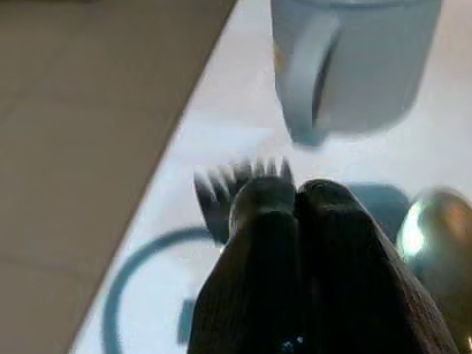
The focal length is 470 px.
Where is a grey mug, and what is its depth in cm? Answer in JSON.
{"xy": [356, 38], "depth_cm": 17.7}
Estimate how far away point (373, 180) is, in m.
0.218
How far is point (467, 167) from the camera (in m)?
0.219
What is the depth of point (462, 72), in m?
0.265
